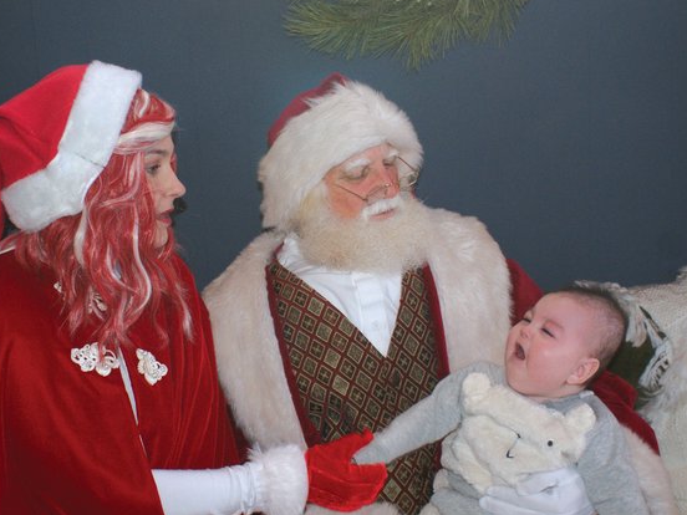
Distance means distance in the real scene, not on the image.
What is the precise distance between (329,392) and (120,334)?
690mm

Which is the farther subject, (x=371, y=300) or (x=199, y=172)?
(x=199, y=172)

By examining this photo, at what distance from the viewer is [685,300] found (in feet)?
9.89

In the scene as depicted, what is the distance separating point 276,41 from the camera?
325 cm

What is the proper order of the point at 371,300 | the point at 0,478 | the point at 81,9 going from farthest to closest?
the point at 81,9 > the point at 371,300 > the point at 0,478

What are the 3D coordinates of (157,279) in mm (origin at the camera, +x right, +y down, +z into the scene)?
(-491, 57, 2170)

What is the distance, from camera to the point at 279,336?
2.47m

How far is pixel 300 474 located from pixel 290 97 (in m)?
1.71

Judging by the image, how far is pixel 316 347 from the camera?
8.04 ft

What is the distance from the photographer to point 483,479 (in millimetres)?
2170

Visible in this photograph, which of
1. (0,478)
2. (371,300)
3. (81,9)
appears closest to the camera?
(0,478)

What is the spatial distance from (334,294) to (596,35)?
1.65 metres

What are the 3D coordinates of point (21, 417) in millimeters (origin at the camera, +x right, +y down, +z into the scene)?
(-739, 367, 1863)

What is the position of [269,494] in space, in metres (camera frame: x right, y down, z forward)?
(-0.19, 0.59, 2.06)

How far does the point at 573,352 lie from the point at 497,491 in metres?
0.41

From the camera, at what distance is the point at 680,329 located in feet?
9.74

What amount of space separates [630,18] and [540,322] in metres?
1.74

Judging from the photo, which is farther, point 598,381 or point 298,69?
point 298,69

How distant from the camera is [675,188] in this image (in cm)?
352

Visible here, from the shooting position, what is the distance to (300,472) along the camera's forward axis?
2.08 meters

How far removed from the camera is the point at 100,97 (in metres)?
1.98

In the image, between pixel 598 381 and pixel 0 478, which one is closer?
pixel 0 478

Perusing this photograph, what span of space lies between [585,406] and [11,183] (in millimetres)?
1531
